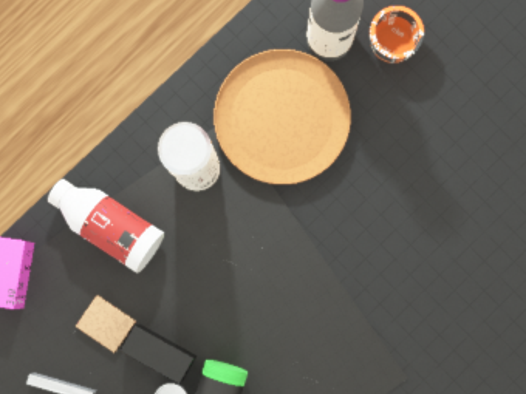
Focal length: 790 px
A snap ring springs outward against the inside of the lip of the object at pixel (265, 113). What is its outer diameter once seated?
15cm
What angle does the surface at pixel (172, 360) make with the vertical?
90°
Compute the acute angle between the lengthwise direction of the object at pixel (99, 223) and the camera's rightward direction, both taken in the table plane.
33°
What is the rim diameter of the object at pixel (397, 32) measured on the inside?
5cm
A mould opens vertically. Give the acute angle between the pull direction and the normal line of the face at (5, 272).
0°
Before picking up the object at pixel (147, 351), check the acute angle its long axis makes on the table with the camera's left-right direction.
29°
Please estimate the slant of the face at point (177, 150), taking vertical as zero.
90°
